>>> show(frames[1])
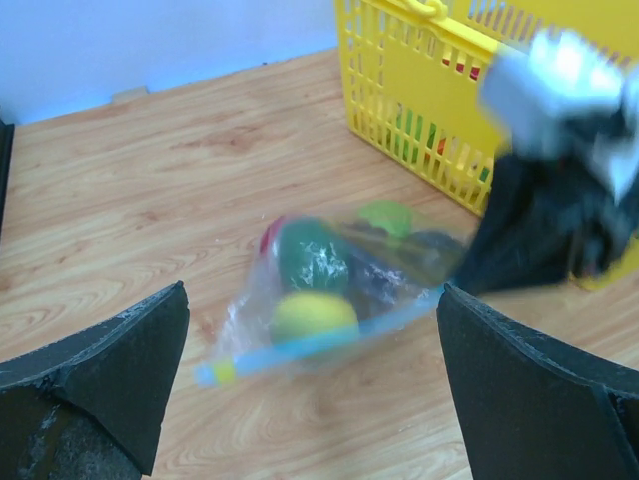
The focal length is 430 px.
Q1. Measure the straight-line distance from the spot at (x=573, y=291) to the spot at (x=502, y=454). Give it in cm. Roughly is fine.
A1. 47 cm

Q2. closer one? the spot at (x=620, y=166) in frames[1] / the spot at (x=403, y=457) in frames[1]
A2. the spot at (x=620, y=166) in frames[1]

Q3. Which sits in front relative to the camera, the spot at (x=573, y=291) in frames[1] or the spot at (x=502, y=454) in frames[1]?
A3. the spot at (x=502, y=454) in frames[1]

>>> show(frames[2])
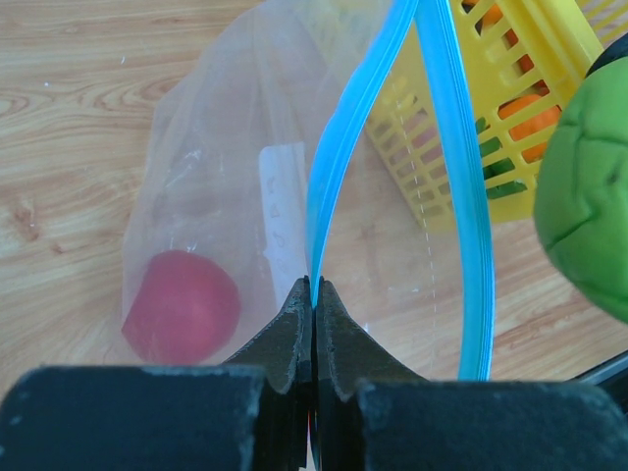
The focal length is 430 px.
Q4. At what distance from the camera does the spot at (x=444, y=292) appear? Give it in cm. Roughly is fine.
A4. 41 cm

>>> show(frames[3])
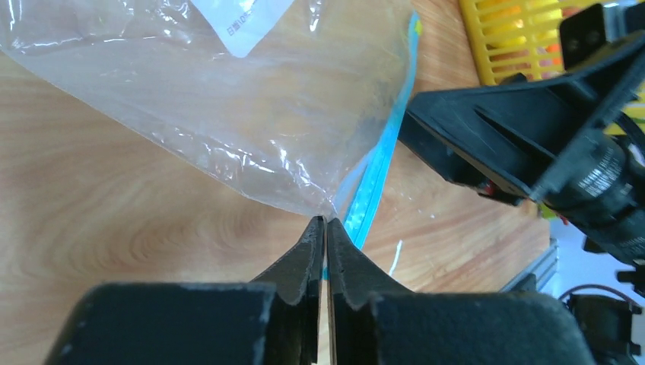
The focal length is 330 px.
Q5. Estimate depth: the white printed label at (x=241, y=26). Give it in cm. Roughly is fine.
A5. 18 cm

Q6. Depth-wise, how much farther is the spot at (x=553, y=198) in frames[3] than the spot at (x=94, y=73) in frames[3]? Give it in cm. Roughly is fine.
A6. 8 cm

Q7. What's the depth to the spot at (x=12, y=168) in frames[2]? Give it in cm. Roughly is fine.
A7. 33 cm

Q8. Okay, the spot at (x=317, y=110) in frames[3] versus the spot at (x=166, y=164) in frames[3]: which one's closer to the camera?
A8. the spot at (x=166, y=164) in frames[3]

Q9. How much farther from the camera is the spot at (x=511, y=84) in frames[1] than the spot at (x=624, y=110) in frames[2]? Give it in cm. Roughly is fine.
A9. 9 cm

